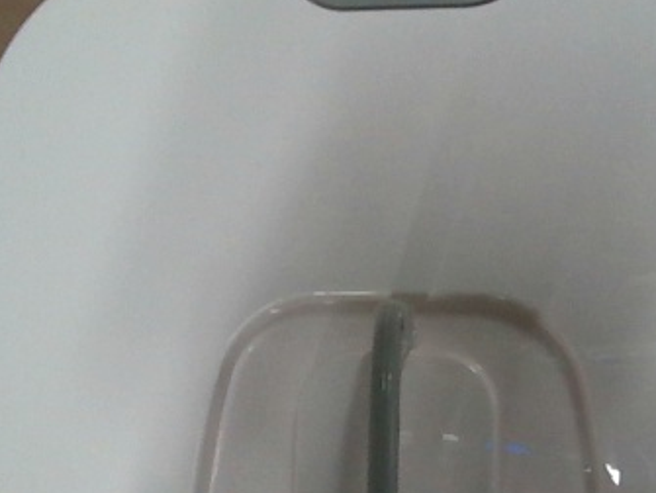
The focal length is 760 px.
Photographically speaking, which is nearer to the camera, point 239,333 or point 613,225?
point 613,225

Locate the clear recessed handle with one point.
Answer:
(463, 450)

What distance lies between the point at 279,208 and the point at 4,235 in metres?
0.065

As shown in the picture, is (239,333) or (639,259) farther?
(239,333)

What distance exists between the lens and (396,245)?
0.199 meters

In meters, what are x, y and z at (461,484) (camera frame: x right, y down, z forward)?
(0.034, 0.062, 0.190)

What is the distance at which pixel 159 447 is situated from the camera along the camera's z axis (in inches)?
7.69

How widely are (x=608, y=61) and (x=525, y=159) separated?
3.0cm

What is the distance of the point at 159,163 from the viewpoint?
0.650 feet

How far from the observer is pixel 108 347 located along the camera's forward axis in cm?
19.5

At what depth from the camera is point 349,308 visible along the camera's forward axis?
200 mm

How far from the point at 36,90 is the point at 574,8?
0.426 feet

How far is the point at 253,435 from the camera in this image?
199 millimetres

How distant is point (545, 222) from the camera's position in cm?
18.8

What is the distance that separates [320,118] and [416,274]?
0.152ft

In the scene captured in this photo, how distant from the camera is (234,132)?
0.198m

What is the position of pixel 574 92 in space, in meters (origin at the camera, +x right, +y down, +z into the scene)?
(0.060, -0.037, 0.183)

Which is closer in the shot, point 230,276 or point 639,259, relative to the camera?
point 639,259
